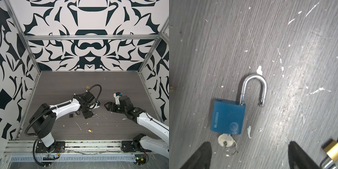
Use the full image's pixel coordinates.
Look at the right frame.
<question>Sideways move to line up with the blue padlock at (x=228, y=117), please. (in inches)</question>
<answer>0.9 inches left</answer>
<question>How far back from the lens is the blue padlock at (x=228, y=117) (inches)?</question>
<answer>5.1 inches</answer>
